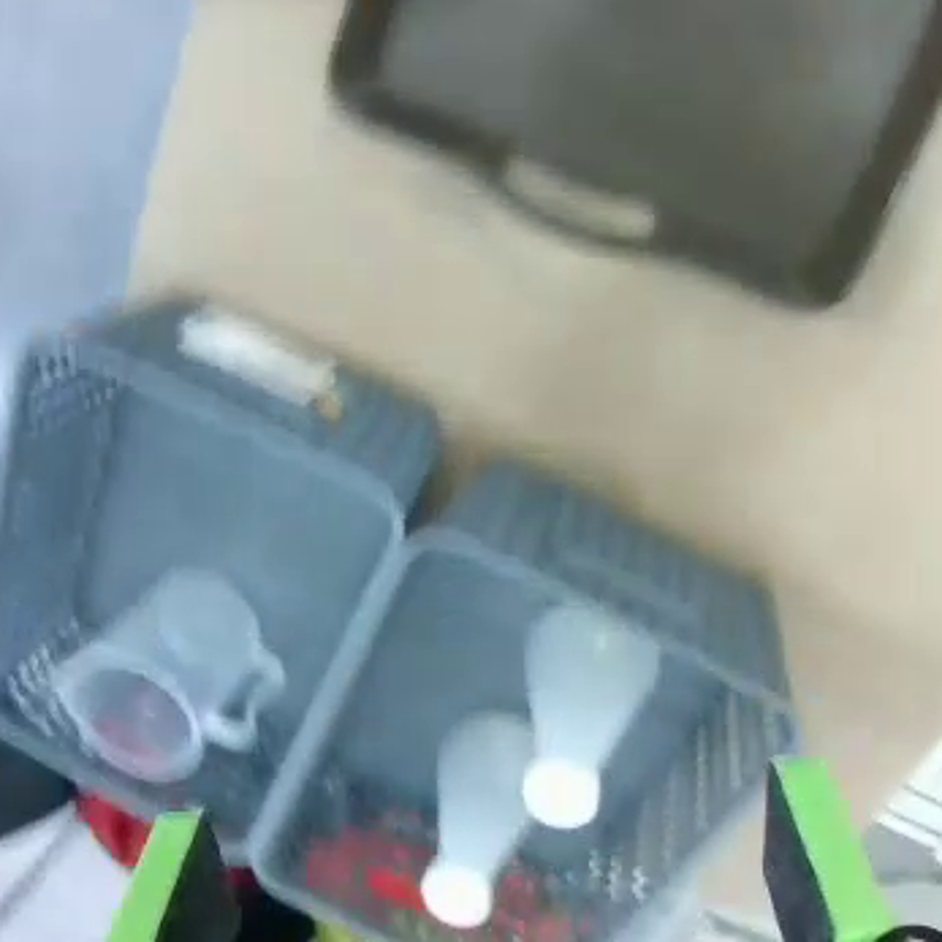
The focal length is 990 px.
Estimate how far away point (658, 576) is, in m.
0.514
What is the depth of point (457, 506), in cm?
50.0
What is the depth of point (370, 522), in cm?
61.3
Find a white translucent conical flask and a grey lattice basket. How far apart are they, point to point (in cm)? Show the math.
White translucent conical flask: pixel (487, 750), depth: about 62.7 cm
Grey lattice basket: pixel (156, 462), depth: about 64.0 cm
Gap in the image plane: about 28.7 cm
Depth gap = 64.0 - 62.7 = 1.3 cm
Straight-line distance = sqrt(gap in the image plane^2 + depth gap^2) = sqrt(28.7^2 + 1.3^2) = 28.7 cm
